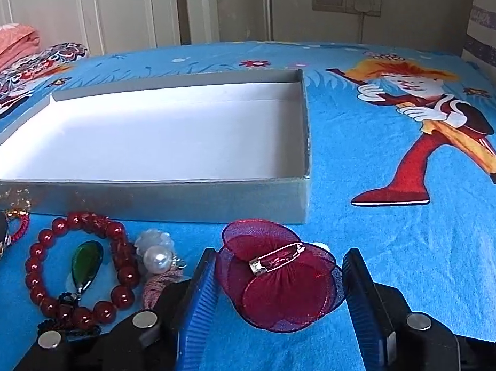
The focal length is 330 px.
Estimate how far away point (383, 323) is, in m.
0.072
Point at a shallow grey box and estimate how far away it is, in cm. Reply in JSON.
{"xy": [113, 154], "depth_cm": 24.7}
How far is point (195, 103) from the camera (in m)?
0.309
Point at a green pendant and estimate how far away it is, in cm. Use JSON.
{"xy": [87, 257], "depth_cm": 15.9}
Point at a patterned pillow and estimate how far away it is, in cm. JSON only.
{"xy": [45, 62], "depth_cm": 66.1}
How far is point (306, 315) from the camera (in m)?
0.099
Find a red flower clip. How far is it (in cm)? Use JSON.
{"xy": [280, 281], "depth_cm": 10.3}
